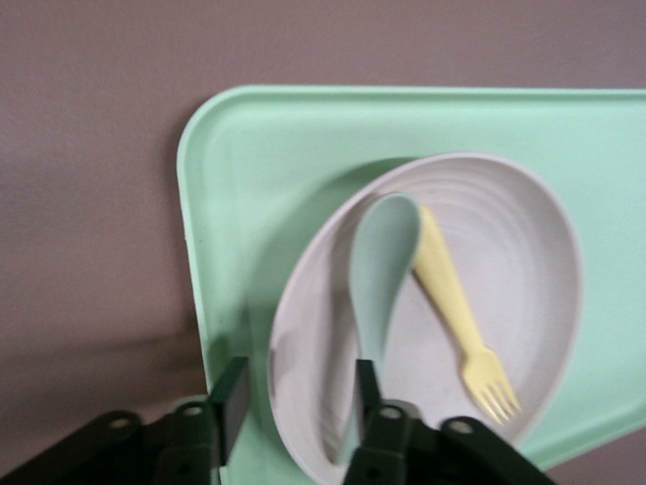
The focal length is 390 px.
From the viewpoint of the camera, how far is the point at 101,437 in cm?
10.5

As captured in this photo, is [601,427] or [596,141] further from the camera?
[601,427]

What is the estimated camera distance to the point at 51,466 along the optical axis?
9.4 cm

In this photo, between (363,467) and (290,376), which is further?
(290,376)

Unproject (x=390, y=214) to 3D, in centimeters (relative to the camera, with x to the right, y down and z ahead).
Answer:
(2.9, -1.5, 17.8)

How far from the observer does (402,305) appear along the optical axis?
0.716 feet

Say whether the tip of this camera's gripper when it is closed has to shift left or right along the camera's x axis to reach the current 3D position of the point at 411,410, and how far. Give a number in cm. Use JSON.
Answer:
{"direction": "right", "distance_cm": 3.8}

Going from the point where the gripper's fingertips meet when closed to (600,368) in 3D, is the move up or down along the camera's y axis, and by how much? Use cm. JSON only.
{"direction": "down", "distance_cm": 3.3}

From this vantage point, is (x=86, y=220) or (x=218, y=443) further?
(x=86, y=220)

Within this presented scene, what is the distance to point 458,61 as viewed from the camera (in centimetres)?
20.9

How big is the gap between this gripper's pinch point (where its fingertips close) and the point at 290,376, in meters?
0.022

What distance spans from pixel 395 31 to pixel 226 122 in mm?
97

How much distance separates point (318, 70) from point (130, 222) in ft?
0.358

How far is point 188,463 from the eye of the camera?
9.0 centimetres

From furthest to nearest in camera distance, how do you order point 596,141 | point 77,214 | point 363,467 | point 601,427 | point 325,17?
point 601,427, point 596,141, point 325,17, point 77,214, point 363,467

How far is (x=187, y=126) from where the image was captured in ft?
0.515

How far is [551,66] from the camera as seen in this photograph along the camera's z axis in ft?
0.763

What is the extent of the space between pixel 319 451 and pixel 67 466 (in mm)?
131

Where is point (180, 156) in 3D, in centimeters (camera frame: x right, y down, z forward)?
(-5.9, -3.7, 15.7)

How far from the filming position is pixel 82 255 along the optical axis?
0.534ft

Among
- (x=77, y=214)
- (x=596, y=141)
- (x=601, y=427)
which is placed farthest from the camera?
(x=601, y=427)

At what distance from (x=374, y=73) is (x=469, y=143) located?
2.73 inches

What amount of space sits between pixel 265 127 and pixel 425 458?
14.0cm

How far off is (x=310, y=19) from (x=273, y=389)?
6.58 inches

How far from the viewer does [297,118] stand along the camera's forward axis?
0.582 ft

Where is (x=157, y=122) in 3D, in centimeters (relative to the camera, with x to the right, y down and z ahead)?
(-7.1, -5.2, 16.3)

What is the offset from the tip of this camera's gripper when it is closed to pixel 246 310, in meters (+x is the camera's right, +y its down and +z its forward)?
(-0.028, -0.032, 0.023)
